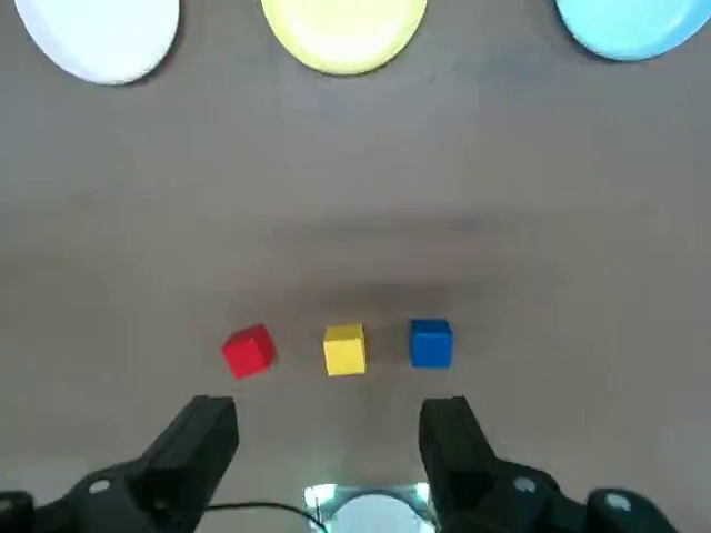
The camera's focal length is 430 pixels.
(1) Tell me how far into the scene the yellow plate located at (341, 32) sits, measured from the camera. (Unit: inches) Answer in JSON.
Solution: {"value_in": 19.0}
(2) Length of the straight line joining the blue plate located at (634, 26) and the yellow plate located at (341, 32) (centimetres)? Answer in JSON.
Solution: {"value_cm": 32.4}
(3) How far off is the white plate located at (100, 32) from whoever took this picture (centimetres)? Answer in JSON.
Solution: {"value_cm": 49.2}
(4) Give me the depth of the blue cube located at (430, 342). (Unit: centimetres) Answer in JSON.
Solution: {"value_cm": 54.1}
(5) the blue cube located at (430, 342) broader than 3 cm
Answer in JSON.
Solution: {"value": true}
